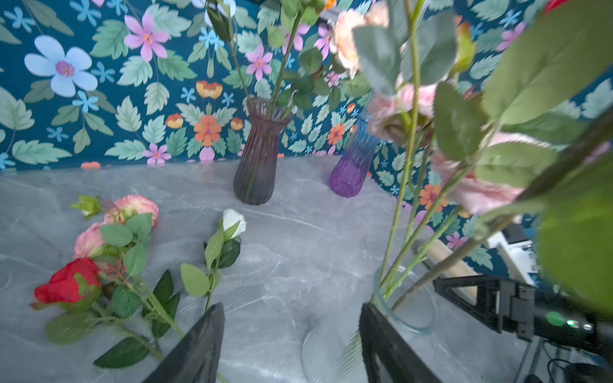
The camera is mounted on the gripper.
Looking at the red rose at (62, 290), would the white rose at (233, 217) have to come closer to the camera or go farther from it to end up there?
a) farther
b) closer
b
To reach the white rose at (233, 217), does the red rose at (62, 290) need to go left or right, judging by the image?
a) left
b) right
b
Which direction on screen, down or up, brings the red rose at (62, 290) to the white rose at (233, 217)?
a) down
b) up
b
